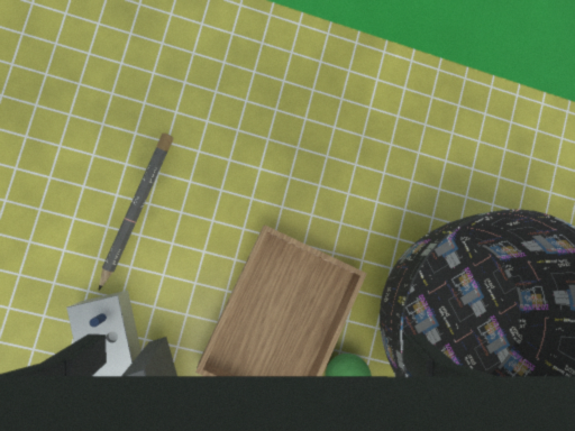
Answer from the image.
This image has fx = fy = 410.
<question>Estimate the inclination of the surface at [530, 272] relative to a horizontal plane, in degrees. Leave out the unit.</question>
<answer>70</answer>
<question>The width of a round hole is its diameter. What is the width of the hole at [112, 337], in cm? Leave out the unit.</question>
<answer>1</answer>
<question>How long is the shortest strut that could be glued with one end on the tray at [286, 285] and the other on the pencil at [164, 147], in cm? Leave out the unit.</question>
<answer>10</answer>
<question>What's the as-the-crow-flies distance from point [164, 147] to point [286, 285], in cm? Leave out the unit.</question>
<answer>16</answer>
